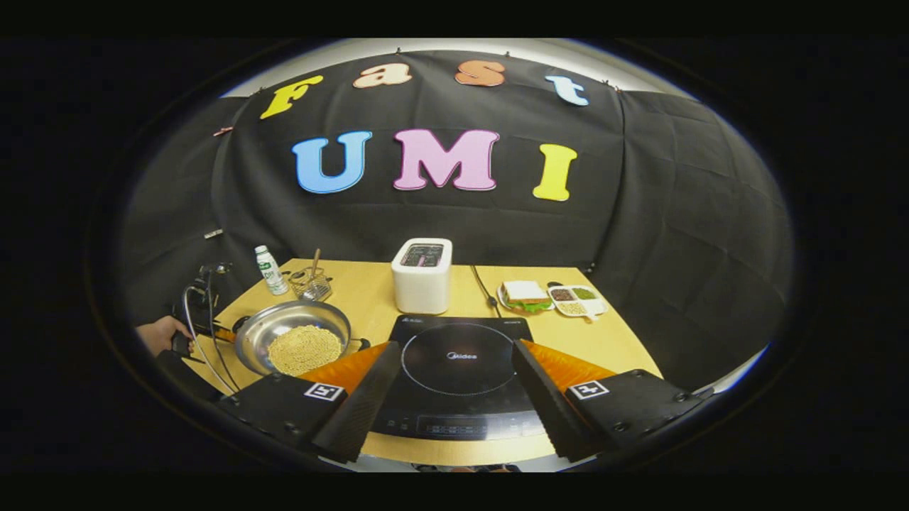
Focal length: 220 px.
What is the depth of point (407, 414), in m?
0.223
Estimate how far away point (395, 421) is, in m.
0.208
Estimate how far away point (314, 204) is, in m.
0.693
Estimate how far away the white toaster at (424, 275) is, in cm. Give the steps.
Physical size ≈ 11.5 cm
Edge pixels: (393, 273), (449, 277)
Size in pixels = √((449 - 393)² + (277 - 273)²) = 56 px
Distance = focal length × physical size / size in pixels = 220 × 11.5 / 56 = 45.2 cm
